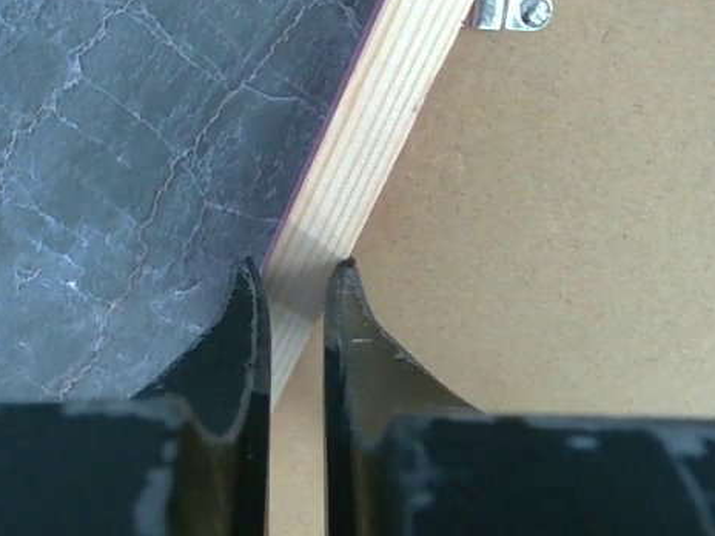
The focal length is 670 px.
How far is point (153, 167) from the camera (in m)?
0.158
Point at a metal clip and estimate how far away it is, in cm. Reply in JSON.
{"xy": [510, 10], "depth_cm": 13.5}
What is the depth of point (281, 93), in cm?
15.0
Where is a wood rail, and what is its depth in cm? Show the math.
Pixel: (426, 22)
Edge pixels: (348, 80), (419, 114)
Span in the image = sqrt((419 - 348)^2 + (114 - 80)^2) = 79 px
True span: about 1.6 cm
Depth = focal length * true span / span in the image = 670 * 1.6 / 79 = 13.6 cm
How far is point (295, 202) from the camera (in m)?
0.139
